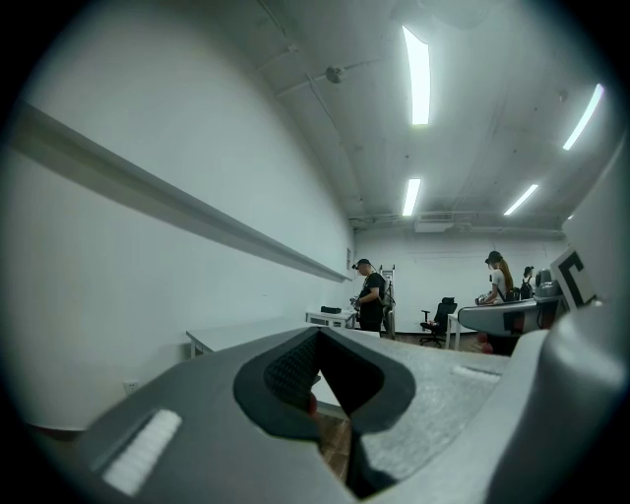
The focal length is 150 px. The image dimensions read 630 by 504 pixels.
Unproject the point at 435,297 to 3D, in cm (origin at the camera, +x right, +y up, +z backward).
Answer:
(298.7, -112.0, -302.9)

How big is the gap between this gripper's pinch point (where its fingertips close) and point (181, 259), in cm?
96.5

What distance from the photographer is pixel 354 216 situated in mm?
3564

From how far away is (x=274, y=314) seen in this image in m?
1.374

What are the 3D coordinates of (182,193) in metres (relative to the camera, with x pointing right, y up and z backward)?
(-0.697, 0.313, -0.586)

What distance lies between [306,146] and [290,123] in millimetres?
392

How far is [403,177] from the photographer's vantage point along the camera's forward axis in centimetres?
241.2

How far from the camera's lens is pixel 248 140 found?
92.5 centimetres

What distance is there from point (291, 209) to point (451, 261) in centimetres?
405.8

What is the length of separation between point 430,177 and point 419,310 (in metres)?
3.048

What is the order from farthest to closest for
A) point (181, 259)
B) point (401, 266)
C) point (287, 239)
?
point (401, 266) > point (287, 239) > point (181, 259)

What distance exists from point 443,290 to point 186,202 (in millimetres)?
4731

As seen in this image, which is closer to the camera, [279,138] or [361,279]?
[279,138]

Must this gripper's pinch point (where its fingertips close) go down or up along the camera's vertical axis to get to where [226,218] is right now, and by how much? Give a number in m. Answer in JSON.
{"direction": "up", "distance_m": 0.281}

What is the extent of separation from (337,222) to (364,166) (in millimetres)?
1150

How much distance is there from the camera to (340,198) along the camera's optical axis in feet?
9.813

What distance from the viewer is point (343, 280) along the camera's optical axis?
3554 millimetres

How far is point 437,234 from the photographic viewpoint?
3.282 metres

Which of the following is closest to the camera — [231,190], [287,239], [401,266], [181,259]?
[181,259]

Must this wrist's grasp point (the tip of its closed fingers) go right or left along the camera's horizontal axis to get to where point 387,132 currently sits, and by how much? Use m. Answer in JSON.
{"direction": "right", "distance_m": 1.014}

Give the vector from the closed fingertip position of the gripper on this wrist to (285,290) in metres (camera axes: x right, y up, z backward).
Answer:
(-0.335, -0.359, -1.453)

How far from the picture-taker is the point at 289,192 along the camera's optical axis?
56.46 inches

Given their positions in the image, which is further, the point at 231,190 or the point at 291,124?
the point at 291,124

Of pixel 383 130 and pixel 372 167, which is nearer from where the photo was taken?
pixel 383 130

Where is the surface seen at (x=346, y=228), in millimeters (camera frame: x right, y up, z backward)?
(752, 591, -3523)

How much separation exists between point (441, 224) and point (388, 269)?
1730 mm

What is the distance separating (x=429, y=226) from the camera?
306.0 cm
